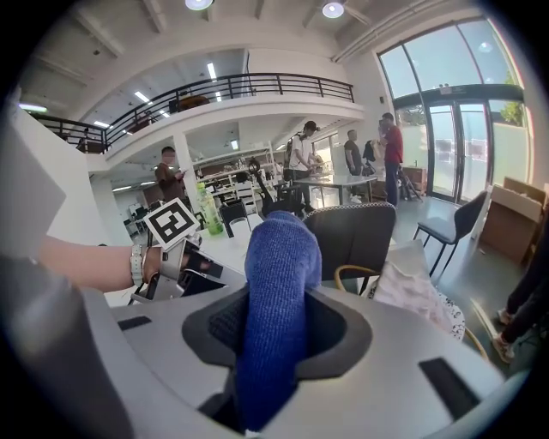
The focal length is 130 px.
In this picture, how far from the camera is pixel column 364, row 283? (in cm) 60.7 cm.
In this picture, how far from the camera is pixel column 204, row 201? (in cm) 46.1 cm.
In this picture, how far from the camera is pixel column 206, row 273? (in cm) 18.0 cm.
